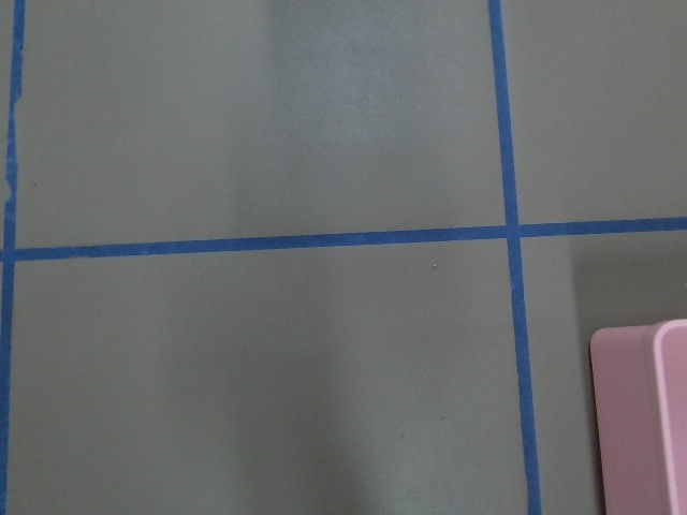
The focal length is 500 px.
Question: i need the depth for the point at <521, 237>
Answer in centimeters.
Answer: 38.6 cm

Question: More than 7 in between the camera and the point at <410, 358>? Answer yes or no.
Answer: yes

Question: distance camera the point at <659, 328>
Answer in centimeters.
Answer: 27.5 cm

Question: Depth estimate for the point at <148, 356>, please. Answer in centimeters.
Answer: 38.8 cm

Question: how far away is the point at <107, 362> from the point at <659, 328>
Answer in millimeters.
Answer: 380 mm

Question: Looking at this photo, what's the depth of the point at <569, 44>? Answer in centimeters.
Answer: 40.1 cm

